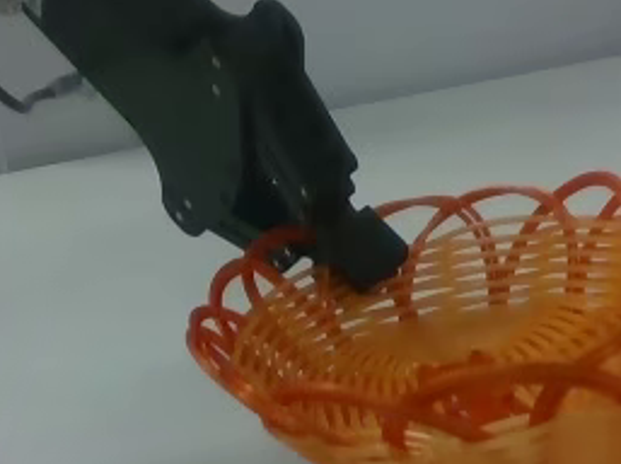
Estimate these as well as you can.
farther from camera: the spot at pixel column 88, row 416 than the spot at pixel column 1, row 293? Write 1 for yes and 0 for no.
0

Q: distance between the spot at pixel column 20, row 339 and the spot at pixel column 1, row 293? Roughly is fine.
6 cm.

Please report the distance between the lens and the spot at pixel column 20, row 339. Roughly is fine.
56 cm.

